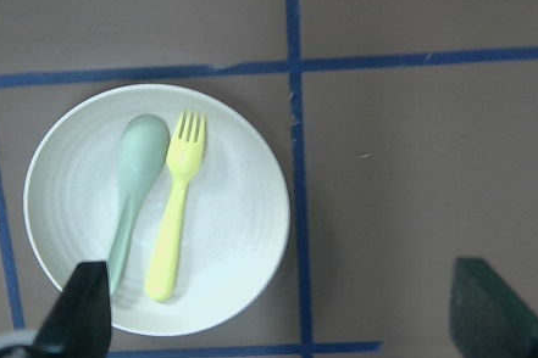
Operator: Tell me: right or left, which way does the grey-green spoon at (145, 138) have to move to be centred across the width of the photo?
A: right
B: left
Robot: A
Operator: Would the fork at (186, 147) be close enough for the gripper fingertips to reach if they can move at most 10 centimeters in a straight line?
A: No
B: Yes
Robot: A
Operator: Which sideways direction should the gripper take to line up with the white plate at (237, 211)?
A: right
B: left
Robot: B
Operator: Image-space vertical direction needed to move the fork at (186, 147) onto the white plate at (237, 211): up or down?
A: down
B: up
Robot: A
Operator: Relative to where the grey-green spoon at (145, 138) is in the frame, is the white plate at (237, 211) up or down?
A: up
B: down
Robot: B
